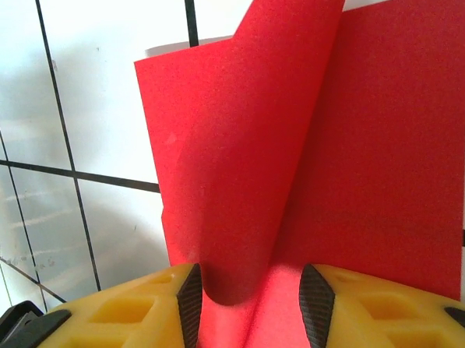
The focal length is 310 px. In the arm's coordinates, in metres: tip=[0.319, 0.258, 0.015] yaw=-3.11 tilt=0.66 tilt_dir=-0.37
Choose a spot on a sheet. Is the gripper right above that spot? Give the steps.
Sheet: at (389, 130)
Going straight down, the gripper lands at: (255, 277)
Offset right in the image ≈ 0.033 m
Offset up in the image ≈ 0.046 m
Image right, in the arm's axes = (cos(yaw), sin(yaw)) = (cos(-3.11), sin(-3.11)) = (-1.000, -0.032)
Image up, in the arm's axes = (-sin(yaw), cos(yaw)) = (0.032, -1.000)
Move = offset right * image right + offset up * image up = 0.033 * (-1.000, -0.032) + 0.046 * (0.032, -1.000) = (-0.032, -0.047) m
Target = tip + move = (0.319, 0.258) + (-0.032, -0.047) = (0.287, 0.211) m
Length of the move = sqrt((-0.032)^2 + (-0.047)^2) = 0.057 m
Lined up (within 0.02 m)? 0.057 >= 0.02, so no
